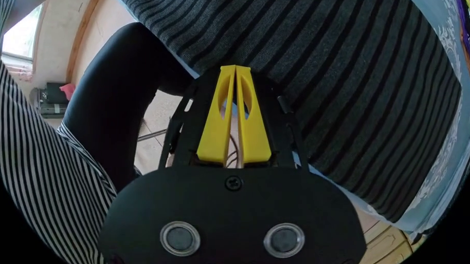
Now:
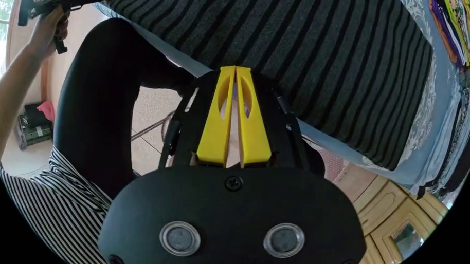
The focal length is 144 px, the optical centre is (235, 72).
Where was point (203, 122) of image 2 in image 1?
on the gripper
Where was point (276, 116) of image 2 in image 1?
on the gripper
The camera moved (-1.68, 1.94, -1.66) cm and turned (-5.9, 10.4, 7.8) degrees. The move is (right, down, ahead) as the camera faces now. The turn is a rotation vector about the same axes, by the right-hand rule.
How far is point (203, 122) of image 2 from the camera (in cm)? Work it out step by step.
Same point in image 1: it moves with the camera, so can't triangulate
Depth by eye ≈ 7.4 cm
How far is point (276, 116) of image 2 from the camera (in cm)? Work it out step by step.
Same point in image 1: it moves with the camera, so can't triangulate
Depth by eye ≈ 7.8 cm
